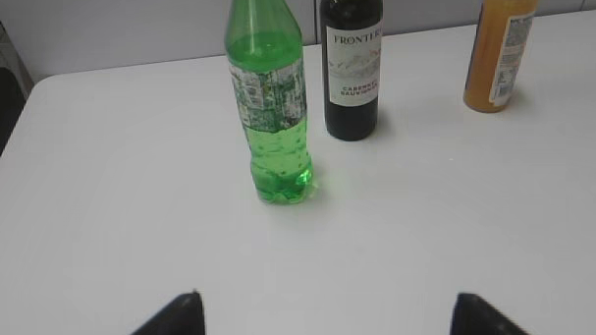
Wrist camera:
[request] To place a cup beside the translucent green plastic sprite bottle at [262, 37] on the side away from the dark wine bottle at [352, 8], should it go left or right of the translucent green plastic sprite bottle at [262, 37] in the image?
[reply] left
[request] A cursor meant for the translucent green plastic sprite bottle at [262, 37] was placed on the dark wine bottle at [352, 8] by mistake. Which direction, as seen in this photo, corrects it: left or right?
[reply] left
